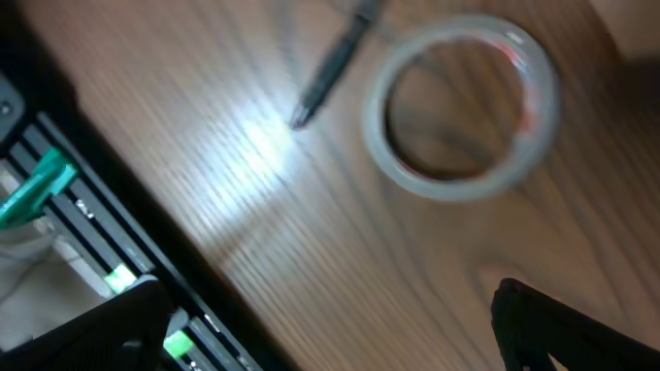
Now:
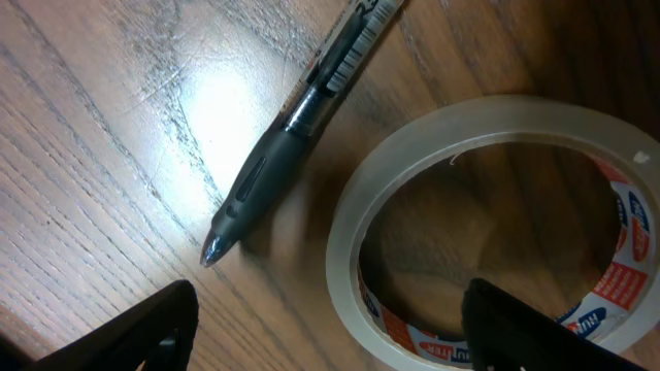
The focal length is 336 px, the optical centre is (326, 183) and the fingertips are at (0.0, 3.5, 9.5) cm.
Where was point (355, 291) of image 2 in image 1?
[378, 127]
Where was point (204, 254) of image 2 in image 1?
[292, 120]
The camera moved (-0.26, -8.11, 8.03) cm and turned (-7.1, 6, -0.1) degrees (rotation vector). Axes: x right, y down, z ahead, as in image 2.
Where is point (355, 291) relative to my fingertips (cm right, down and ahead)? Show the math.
Same point in image 1: (378, 127)
Lens distortion: small
Without the rotation = (378, 127) rotated by (7.1, -6, 0.1) degrees = (343, 84)
Disparity in y = 84 - 291 = -207 px
Pixels from centre = 84 - 183 = -99 px
Depth = (focal length * move down - pixels from centre * move ahead) / disparity = (336 * (-8.11) - (-99) * 8.03) / (-207) = (-2724.96 - (-794.97)) / (-207) = -1929.99 / (-207) = 9.3 cm
Right of the camera = (x - centre x) * depth / focal length = (355 - 326) * 9.3 / 336 = 0.8 cm
Down from the camera = (y - centre y) * depth / focal length = (291 - 183) * 9.3 / 336 = 3.0 cm
From the fingertips = (right, down, depth) - fingertips = (0.8, 3.0, 9.3) - (0.0, 3.5, 9.5) = (0.8, -0.5, -0.2) cm
Between the fingers? yes
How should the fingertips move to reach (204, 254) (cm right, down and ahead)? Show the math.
Same point in image 1: (292, 120)
Lens distortion: small
Without the rotation = (292, 120) rotated by (7.1, -6, 0.1) degrees = (254, 74)
Disparity in y = 74 - 254 = -180 px
Pixels from centre = 74 - 183 = -109 px
Depth = (focal length * move down - pixels from centre * move ahead) / disparity = (336 * (-8.11) - (-109) * 8.03) / (-180) = (-2724.96 - (-875.27)) / (-180) = -1849.69 / (-180) = 10.3 cm
Right of the camera = (x - centre x) * depth / focal length = (204 - 326) * 10.3 / 336 = -3.7 cm
Down from the camera = (y - centre y) * depth / focal length = (254 - 183) * 10.3 / 336 = 2.2 cm
From the fingertips = (right, down, depth) - fingertips = (-3.7, 2.2, 10.3) - (0.0, 3.5, 9.5) = (-3.7, -1.3, 0.8) cm
Between the fingers? maybe
